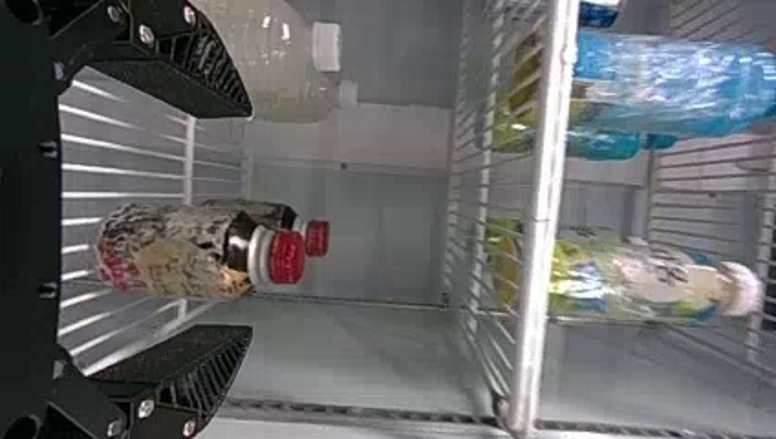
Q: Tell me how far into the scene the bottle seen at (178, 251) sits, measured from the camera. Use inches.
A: Roughly 10.1in
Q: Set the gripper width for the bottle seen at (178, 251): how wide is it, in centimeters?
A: Roughly 6.0cm
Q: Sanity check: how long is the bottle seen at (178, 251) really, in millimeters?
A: Roughly 133mm
